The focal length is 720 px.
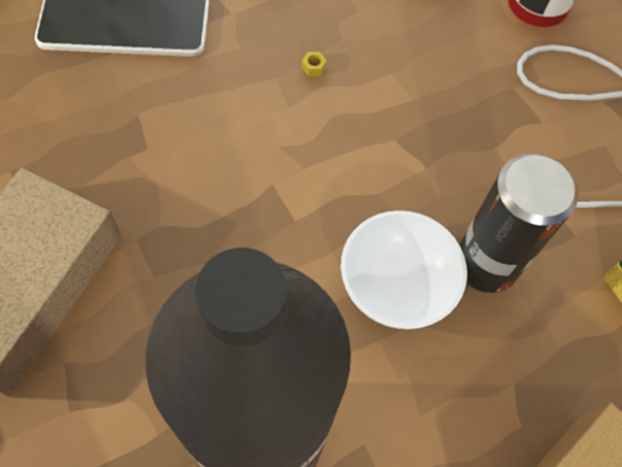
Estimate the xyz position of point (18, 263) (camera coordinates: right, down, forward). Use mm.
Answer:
(-211, 22, 522)

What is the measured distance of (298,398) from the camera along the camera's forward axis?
0.279 metres

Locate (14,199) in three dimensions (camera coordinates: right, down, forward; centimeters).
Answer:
(-22.4, -2.6, 54.3)

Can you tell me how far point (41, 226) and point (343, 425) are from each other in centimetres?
26.7

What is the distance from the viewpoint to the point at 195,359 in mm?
267

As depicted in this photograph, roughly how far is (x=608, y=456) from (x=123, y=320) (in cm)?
35.7

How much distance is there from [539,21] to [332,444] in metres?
0.443

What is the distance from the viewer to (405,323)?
0.543 m

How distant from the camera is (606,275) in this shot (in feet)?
1.898

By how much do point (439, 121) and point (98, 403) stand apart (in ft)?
1.212

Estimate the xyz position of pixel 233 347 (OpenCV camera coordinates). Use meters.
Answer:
(-0.027, 0.039, 0.248)

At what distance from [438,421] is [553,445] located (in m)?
0.086

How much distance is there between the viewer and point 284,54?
66.7 centimetres

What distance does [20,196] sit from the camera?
1.787ft

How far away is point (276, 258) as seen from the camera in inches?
22.86

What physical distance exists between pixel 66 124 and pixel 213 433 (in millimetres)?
421

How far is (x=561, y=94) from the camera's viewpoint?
65.6cm

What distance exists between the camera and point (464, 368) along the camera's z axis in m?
0.549
